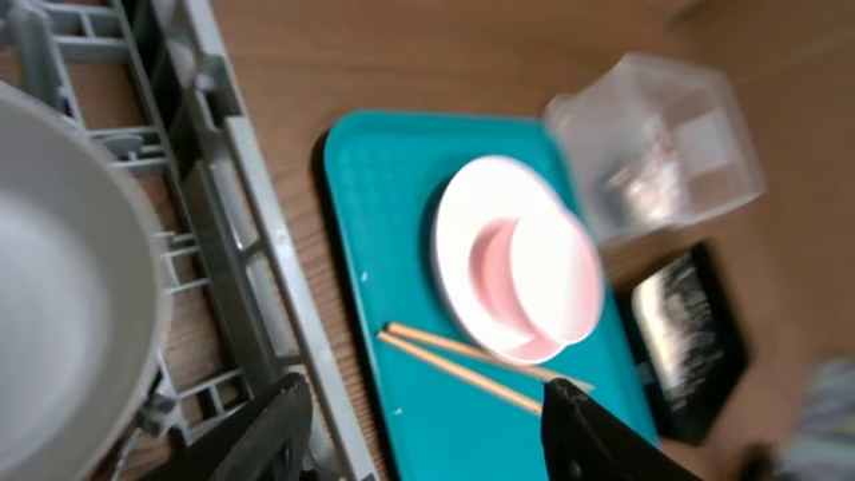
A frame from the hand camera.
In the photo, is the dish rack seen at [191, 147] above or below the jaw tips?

above

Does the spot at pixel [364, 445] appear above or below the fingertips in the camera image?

below

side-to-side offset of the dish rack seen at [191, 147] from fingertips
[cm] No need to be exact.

left 12 centimetres

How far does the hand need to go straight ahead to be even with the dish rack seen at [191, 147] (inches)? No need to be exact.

around 6 inches

